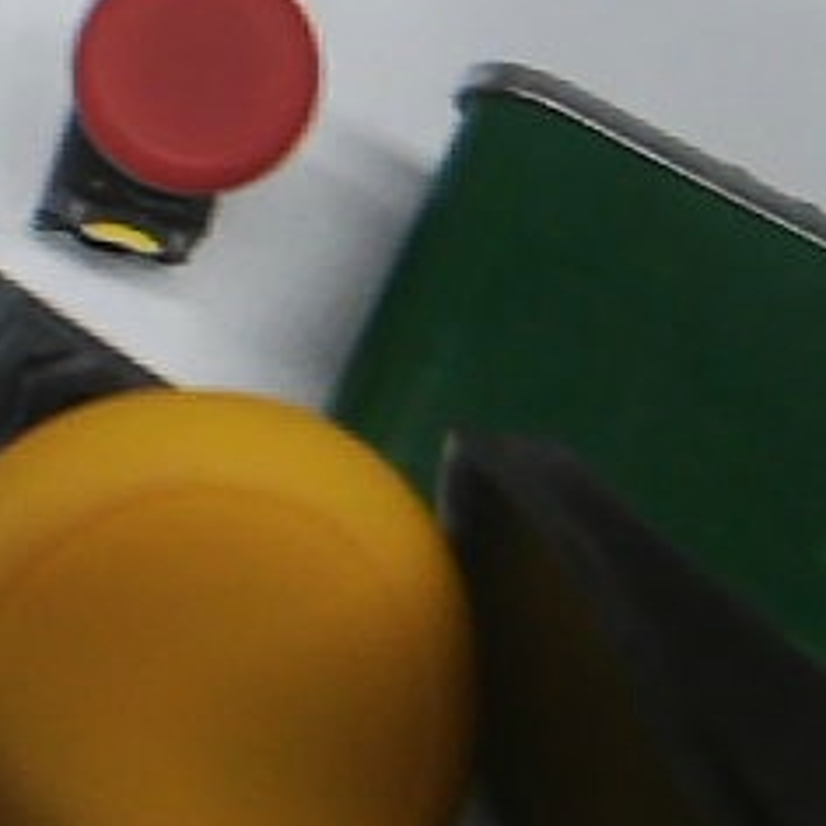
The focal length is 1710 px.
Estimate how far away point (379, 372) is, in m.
0.26
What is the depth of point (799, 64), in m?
0.36
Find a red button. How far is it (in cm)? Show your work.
Position in the image: (194, 54)
Opposite edges: (75, 73), (320, 73)
Span in the image = 320 - 75 = 245 px
Real span: about 3.7 cm
Distance = focal length * real span / span in the image = 1710 * 3.7 / 245 = 25.8 cm
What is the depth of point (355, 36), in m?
0.34
